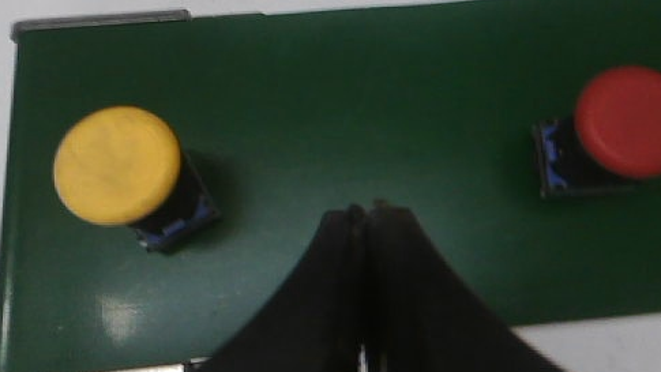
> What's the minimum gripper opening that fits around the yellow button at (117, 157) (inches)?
1.6 inches
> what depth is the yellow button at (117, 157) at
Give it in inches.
8.7 inches
